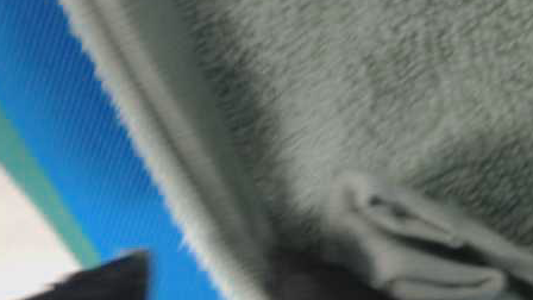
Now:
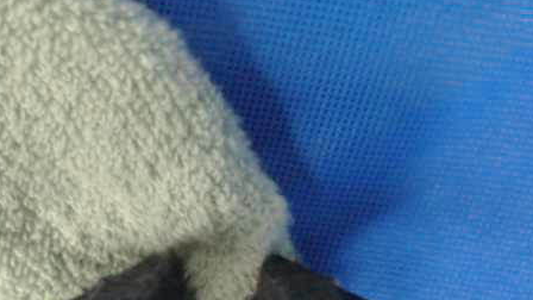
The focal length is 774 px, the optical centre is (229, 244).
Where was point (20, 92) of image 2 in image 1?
out of view
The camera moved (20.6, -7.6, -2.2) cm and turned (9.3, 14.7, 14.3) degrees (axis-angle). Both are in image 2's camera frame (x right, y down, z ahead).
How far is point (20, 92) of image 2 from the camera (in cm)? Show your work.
Same point in image 1: out of view, so can't triangulate
Depth by eye ≈ 13.5 cm
